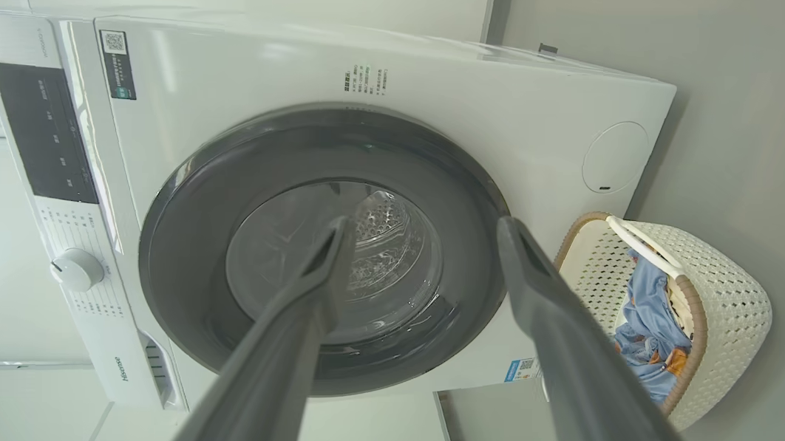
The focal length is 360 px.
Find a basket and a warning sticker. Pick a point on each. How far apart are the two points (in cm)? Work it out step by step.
Basket: pixel (718, 292), depth ≈ 34.7 cm
Warning sticker: pixel (366, 79), depth ≈ 40.0 cm
Difference in the image plane ≈ 42.2 cm
Depth difference = 40.0 − 34.7 = 5.3 cm
Total distance = √(difference in the image plane² + depth difference²) = √(42.2² + 5.3²) = 42.5 cm
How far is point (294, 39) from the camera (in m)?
0.369
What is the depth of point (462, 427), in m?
1.296
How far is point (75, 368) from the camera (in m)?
1.180
